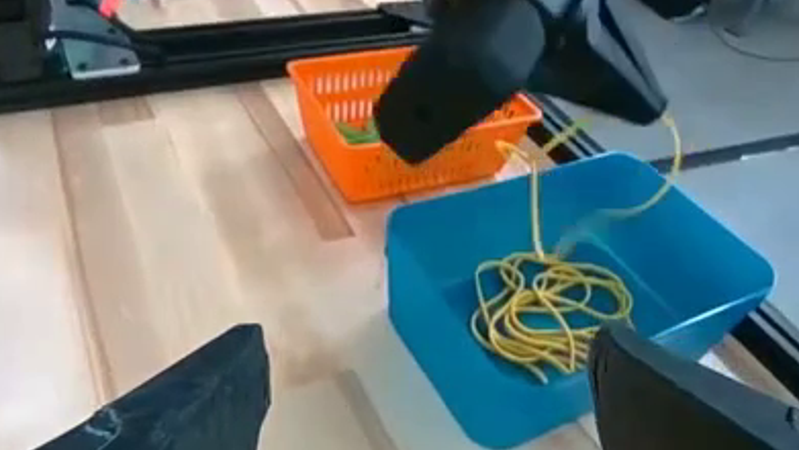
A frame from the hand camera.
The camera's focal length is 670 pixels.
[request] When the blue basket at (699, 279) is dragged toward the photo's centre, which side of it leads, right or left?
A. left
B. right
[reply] A.
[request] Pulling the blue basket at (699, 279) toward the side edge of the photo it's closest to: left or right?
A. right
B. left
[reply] A.
